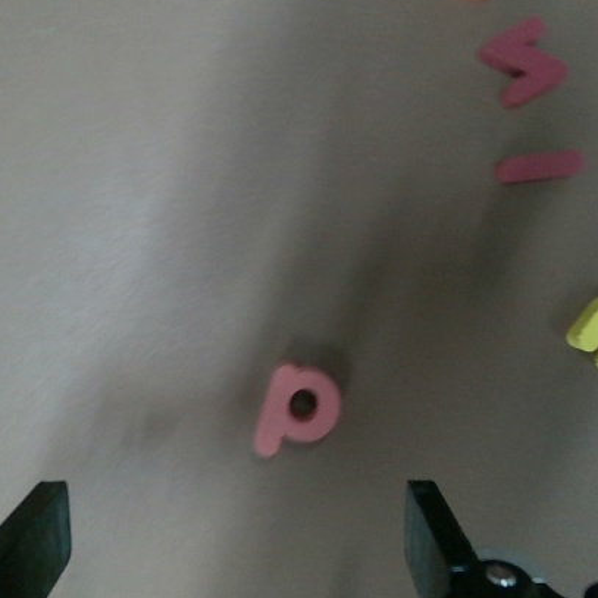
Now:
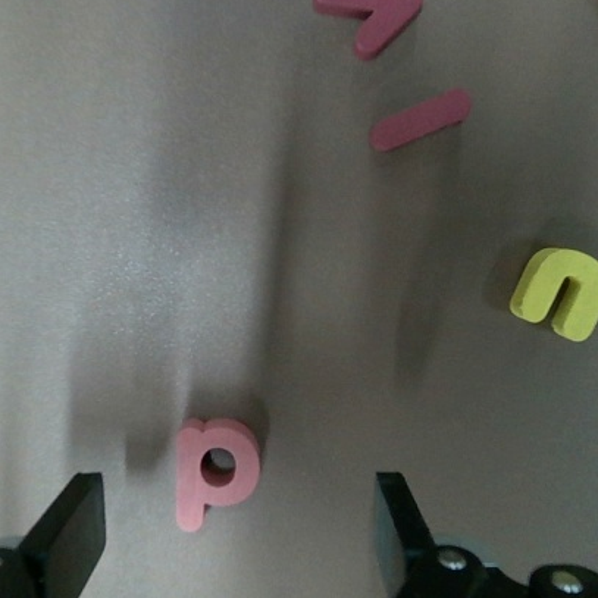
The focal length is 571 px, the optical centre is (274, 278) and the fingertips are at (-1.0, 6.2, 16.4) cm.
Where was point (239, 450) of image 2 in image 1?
[324, 396]
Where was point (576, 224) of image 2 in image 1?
out of view
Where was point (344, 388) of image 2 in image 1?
[419, 369]
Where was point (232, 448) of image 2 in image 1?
[319, 393]
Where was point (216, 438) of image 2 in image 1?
[309, 381]
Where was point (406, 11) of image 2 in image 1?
[550, 80]
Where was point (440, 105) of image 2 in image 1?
[556, 159]
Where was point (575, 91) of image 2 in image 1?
out of view
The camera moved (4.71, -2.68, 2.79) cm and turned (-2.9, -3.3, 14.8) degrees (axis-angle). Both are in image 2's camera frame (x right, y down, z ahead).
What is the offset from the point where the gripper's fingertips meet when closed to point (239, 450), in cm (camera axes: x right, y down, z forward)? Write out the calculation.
Same point in image 1: (324, 396)
Lens distortion: small
Corrected for the turn = (324, 396) rotated by (2.9, 3.3, -14.8) degrees = (381, 346)
Disparity in x = 381 - 239 = 142 px
Pixels from centre = 381 - 274 = 107 px
Depth = (focal length * move right - pixels from centre * move ahead) / disparity = (571 * 4.71 - 107 * 2.79) / 142 = (2689.41 - 298.53) / 142 = 2390.88 / 142 = 16.8 cm
Right of the camera = (x - centre x) * depth / focal length = (239 - 274) * 16.8 / 571 = -1.0 cm
Down from the camera = (y - centre y) * depth / focal length = (450 - 278) * 16.8 / 571 = 5.1 cm
Offset = (right, down, depth) - fingertips = (-1.0, 5.1, 16.8) - (-1.0, 6.2, 16.4) = (0.0, -1.1, 0.4) cm
Between the fingers? maybe
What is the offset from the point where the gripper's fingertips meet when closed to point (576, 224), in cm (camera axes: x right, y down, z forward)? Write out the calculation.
Same point in image 1: out of view, so can't triangulate
Estimated depth ~ 16.8 cm
Right of the camera = (x - centre x) * depth / focal length = (576 - 274) * 16.8 / 571 = 8.9 cm
Down from the camera = (y - centre y) * depth / focal length = (224 - 278) * 16.8 / 571 = -1.6 cm
Offset = (right, down, depth) - fingertips = (8.9, -1.6, 16.8) - (-1.0, 6.2, 16.4) = (9.9, -7.8, 0.4) cm
Between the fingers? no
